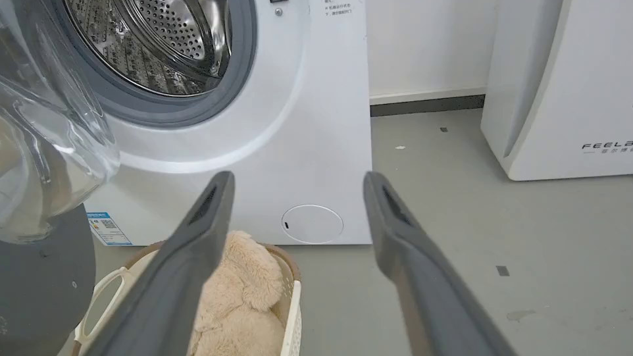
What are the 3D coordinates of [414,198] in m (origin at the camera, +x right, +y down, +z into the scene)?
(0.218, 0.044, 0.749)

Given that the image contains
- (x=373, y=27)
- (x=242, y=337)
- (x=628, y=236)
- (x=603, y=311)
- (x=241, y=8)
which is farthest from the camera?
(x=373, y=27)

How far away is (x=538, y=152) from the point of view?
0.67 metres

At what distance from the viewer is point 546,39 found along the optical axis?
54.8 cm

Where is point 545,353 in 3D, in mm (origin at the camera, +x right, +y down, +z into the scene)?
(330, 252, 489)

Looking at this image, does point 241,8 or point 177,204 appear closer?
point 241,8

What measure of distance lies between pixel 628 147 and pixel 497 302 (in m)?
0.41

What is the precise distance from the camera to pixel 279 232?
0.62m

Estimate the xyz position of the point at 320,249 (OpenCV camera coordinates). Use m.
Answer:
(0.007, 0.144, 0.671)

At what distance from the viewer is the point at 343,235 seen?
24.36 inches

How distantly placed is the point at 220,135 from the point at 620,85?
66.6cm

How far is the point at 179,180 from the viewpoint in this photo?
55.2 cm

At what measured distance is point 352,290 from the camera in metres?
0.60

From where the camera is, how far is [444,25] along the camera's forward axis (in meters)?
0.82

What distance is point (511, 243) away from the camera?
63.2cm

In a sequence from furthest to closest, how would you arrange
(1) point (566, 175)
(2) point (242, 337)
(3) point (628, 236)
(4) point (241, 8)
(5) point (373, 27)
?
(5) point (373, 27)
(1) point (566, 175)
(3) point (628, 236)
(2) point (242, 337)
(4) point (241, 8)

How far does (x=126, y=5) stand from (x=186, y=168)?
443 mm

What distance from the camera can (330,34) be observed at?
14.77 inches

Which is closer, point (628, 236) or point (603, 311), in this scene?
point (603, 311)

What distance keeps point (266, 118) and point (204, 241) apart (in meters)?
0.41

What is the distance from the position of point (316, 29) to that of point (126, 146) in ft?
1.25

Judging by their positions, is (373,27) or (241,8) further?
(373,27)

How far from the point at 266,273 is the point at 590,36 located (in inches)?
23.74
